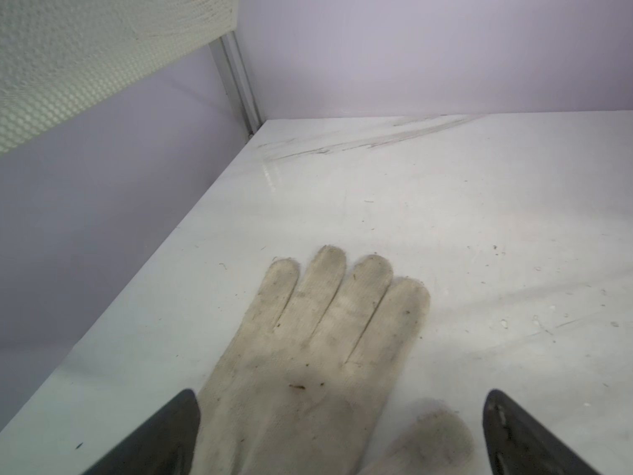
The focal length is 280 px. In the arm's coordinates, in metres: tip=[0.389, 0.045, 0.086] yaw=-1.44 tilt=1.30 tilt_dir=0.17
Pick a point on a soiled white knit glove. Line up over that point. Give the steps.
Soiled white knit glove: pixel (294, 392)
Spot straight below the gripper: (359, 459)
Gap right in the picture: about -0.035 m
Gap up in the picture: about 0.031 m
Picture right, in the arm's axes = (cos(yaw), sin(yaw)) = (cos(-1.44), sin(-1.44)) = (0.130, -0.991)
Picture up, in the arm's axes = (-sin(yaw), cos(yaw)) = (0.991, 0.130)
Move = gap right * picture right + gap up * picture up = -0.035 * (0.130, -0.991) + 0.031 * (0.991, 0.130) = (0.026, 0.039) m
Goal = tip + move = (0.389, 0.045) + (0.026, 0.039) = (0.415, 0.084) m
Length of the move = sqrt(0.026^2 + 0.039^2) = 0.047 m
Lined up already (within 0.02 m)? 0.047 >= 0.02, so no
